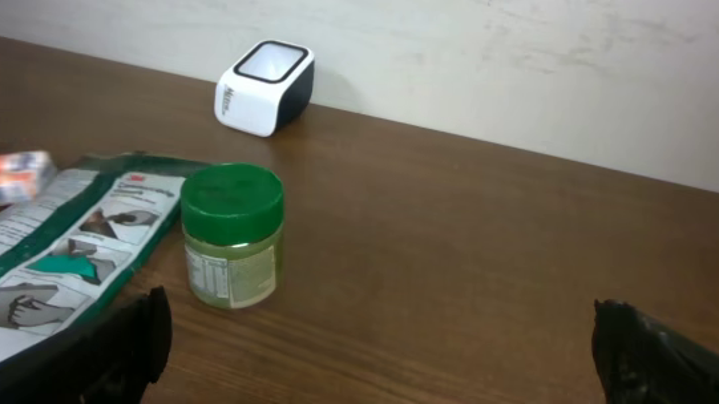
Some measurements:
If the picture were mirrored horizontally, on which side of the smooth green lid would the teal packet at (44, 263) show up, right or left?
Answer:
right
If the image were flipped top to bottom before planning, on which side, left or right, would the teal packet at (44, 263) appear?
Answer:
left
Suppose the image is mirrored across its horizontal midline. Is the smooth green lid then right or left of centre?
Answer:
left
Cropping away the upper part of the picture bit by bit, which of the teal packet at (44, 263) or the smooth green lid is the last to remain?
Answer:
the teal packet
